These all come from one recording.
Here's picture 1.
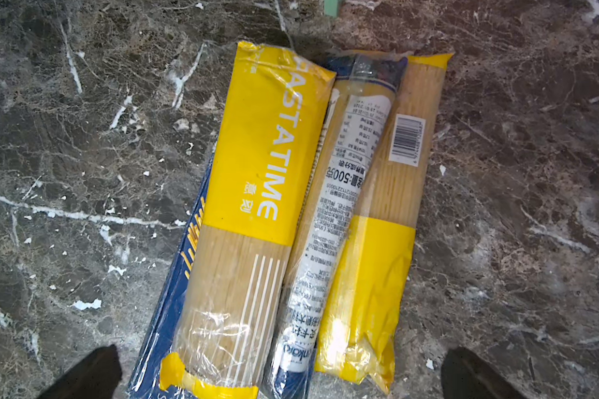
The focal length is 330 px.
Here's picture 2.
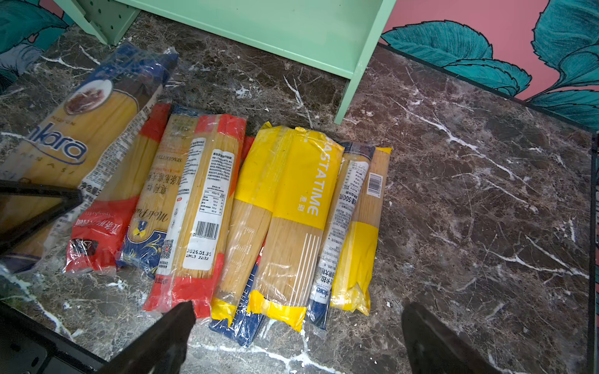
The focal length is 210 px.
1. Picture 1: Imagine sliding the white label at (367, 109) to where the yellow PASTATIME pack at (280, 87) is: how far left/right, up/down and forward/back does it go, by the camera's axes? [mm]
68 mm to the left, 18 mm up, 7 mm forward
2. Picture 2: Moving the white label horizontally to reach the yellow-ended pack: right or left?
Right
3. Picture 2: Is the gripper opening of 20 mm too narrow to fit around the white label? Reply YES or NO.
YES
